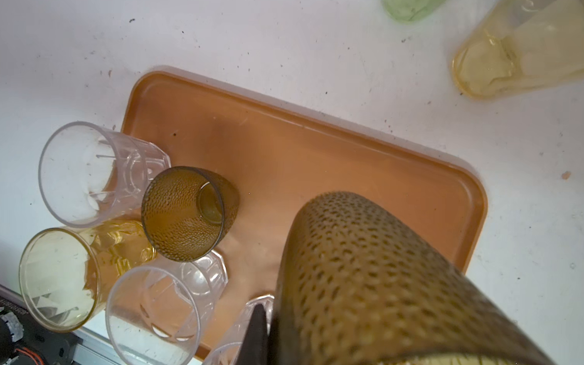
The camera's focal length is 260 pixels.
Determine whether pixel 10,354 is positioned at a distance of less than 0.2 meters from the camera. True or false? False
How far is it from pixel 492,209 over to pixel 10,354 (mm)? 569 millimeters
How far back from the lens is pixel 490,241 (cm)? 26.5 centimeters
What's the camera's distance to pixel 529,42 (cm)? 16.2 centimeters
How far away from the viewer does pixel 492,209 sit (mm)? 263 millimeters
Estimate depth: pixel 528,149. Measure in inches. 10.1 inches
